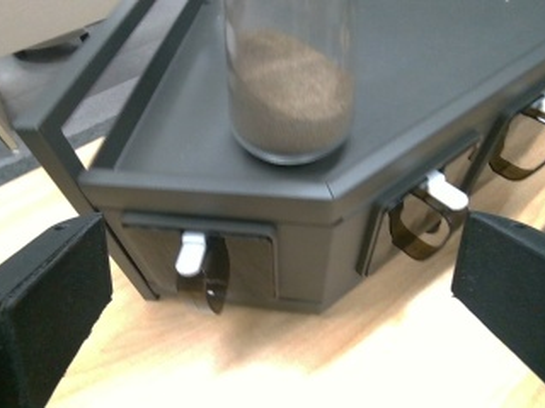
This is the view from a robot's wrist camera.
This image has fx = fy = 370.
Point [259, 379] is more remote from the camera than point [363, 181] by 66 millimetres.
Point [29, 85] sits deeper in the scene than point [401, 388], by 1382 millimetres.
The white lever near [191, 254] is at a depth of 164 millimetres.
